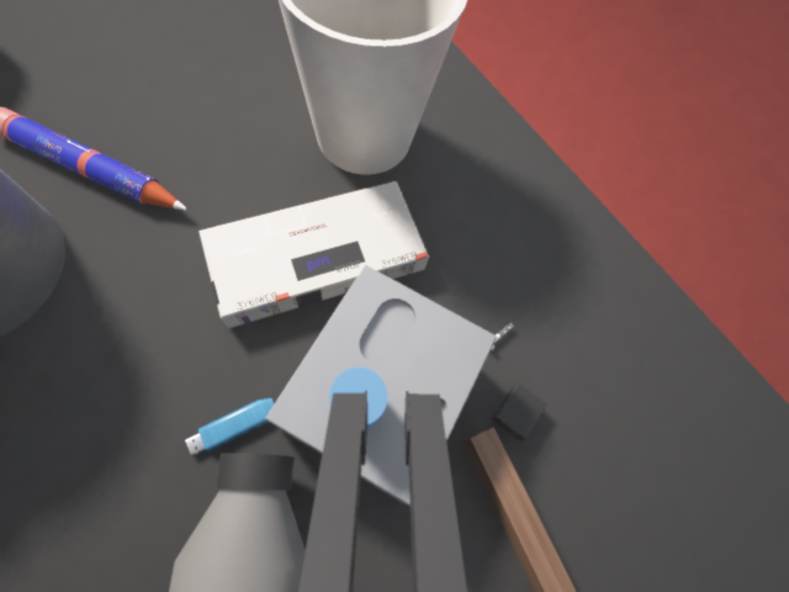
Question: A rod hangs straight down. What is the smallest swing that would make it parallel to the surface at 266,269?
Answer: 90°

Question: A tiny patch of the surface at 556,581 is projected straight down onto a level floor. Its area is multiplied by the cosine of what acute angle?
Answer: 0°

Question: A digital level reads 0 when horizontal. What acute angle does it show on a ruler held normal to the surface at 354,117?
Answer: 7°

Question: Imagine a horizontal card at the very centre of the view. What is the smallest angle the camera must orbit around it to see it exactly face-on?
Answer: 22°

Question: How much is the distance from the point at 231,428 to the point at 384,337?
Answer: 8.5 cm

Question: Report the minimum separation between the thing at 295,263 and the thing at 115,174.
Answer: 2.2 cm

